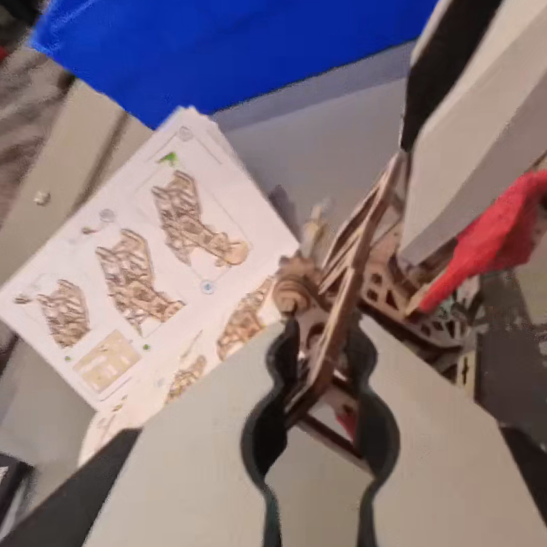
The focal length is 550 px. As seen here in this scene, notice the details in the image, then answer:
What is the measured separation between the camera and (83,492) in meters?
0.081

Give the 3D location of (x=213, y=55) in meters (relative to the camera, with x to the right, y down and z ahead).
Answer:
(-0.036, -0.133, 0.392)

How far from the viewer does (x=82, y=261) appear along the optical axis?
0.318 m

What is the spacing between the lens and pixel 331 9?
332 millimetres

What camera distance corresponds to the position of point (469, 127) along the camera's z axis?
10.2cm

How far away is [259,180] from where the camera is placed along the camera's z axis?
0.360 metres

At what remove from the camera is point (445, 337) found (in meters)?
0.161

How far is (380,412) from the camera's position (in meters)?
0.096

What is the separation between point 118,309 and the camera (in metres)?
0.323

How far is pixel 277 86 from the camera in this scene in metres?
0.401
